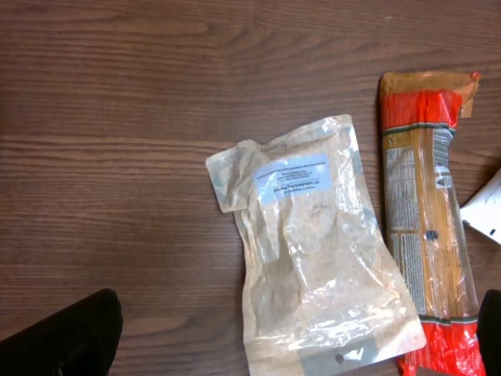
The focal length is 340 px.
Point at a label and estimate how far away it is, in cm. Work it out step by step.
Position in the image: (293, 177)
Edge pixels: (257, 186), (328, 168)
Span in pixels = sqrt((328 - 257)^2 + (186 - 168)^2) = 73 px
True span: about 7.0 cm
Depth = focal length * true span / span in pixels = 340 * 7.0 / 73 = 32.6 cm
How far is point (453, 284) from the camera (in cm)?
30.4
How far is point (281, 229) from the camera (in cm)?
29.9
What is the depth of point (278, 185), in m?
0.301
